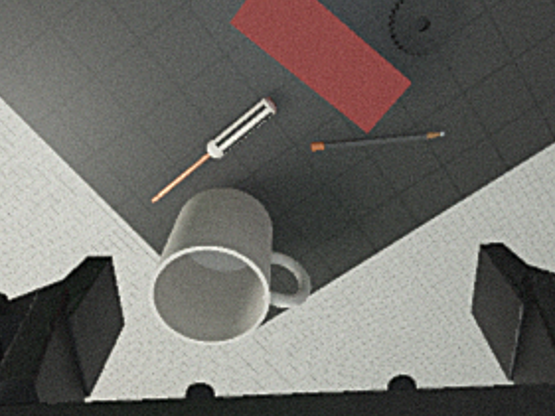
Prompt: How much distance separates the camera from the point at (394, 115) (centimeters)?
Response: 41.2

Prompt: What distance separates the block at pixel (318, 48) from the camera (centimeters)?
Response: 34.1

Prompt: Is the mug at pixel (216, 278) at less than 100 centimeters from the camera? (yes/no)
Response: Yes

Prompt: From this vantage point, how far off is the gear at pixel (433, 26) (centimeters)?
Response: 36.8

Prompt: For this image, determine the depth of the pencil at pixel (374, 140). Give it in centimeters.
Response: 41.5

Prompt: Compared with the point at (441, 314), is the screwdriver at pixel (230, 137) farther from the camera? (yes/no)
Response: No

